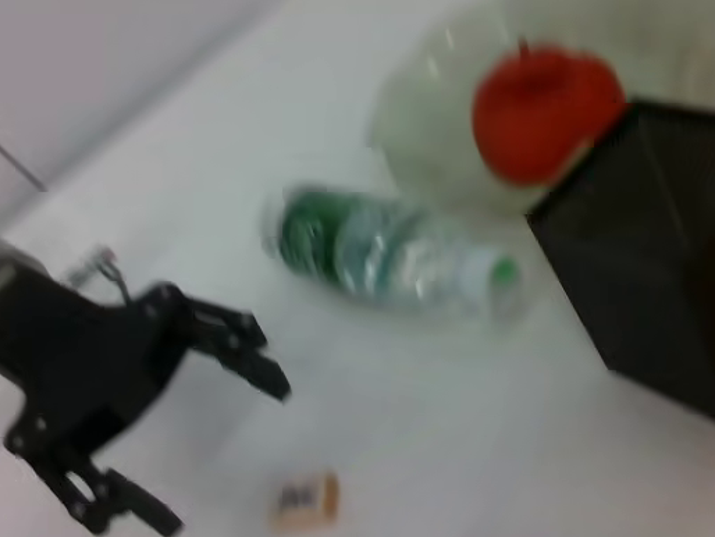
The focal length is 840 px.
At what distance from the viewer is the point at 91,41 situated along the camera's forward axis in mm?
844

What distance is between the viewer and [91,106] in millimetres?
869

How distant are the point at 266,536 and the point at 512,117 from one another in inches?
10.38

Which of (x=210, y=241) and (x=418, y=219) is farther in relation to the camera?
(x=210, y=241)

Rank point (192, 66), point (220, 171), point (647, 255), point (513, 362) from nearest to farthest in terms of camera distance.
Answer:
point (647, 255)
point (513, 362)
point (220, 171)
point (192, 66)

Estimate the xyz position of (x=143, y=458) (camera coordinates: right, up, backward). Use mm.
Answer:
(-129, -115, -519)

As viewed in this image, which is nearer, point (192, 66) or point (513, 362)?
point (513, 362)

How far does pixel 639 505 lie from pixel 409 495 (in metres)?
0.11

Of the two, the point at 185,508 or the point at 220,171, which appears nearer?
the point at 185,508

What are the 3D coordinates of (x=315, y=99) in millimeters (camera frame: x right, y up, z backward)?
(-37, 146, -727)

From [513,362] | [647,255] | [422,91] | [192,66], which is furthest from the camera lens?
[192,66]

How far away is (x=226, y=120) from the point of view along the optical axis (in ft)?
2.58

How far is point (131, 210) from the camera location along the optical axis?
75.4cm

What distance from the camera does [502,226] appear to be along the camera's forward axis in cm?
48.8

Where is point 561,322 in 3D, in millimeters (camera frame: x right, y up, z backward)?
(103, -27, -426)

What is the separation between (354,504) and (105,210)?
46.3 centimetres

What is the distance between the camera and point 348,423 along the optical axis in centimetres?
45.3

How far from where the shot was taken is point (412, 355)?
0.46m

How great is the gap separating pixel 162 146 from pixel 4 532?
0.39 metres

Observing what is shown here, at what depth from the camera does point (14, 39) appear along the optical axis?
0.81 metres

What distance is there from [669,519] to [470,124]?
0.843 feet

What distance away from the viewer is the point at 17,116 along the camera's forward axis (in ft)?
2.75

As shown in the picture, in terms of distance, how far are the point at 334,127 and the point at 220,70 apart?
0.807 feet
